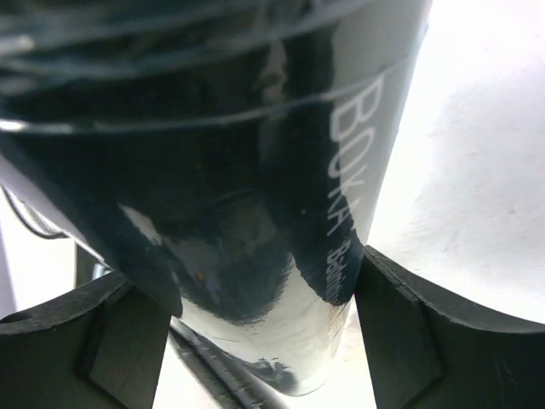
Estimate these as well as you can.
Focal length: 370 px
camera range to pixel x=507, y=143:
0.327 m.
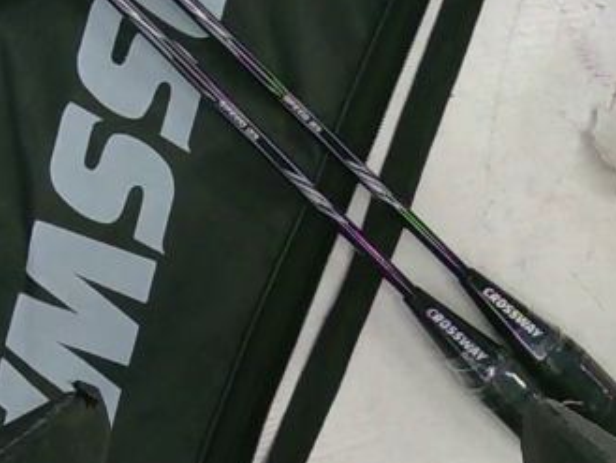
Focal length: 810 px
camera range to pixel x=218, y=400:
0.332 m.
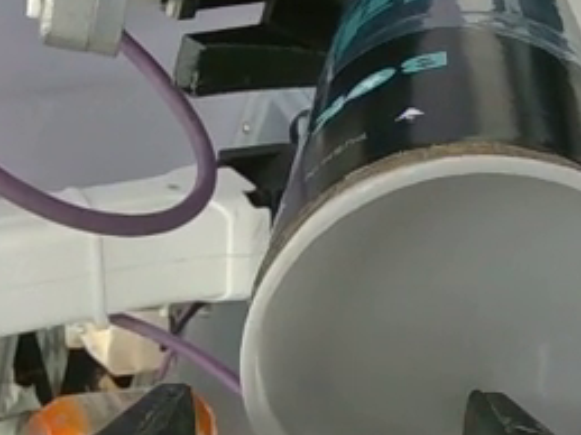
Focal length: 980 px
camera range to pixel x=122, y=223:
0.402 m.
